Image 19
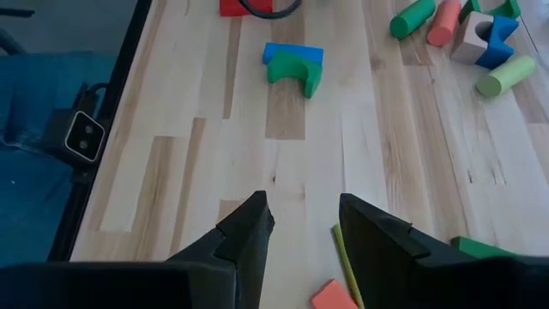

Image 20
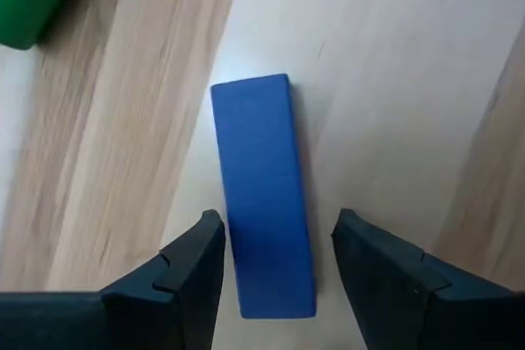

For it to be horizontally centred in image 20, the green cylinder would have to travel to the right.
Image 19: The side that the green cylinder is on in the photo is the right.
